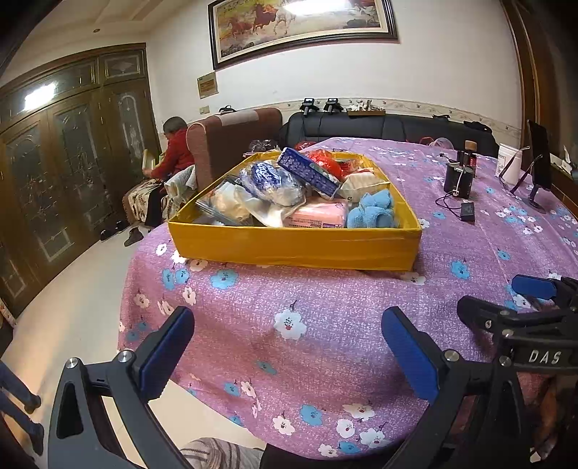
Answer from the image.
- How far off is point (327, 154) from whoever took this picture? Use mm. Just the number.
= 302
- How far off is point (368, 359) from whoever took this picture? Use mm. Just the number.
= 127
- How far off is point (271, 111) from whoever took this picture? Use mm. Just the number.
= 1794
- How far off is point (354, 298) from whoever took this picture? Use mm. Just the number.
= 161
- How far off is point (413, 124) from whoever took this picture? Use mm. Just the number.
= 1317
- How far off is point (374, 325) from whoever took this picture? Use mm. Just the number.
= 141
